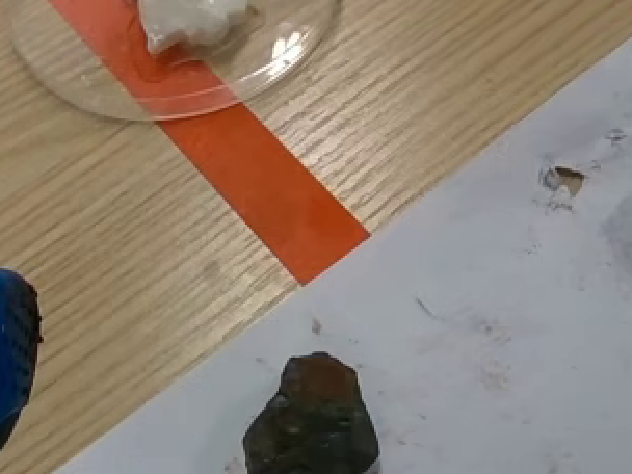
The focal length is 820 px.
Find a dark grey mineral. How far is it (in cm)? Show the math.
Pixel: (312, 437)
Edge pixels: (243, 438), (364, 405)
Apparent size = sqrt((364 - 243)^2 + (438 - 405)^2) = 125 px
Physical size ≈ 2.3 cm
Distance from the camera = focal length * physical size / apparent size = 820 * 2.3 / 125 = 15.1 cm
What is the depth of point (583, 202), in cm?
18.3
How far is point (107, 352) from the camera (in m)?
0.177
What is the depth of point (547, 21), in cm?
20.7
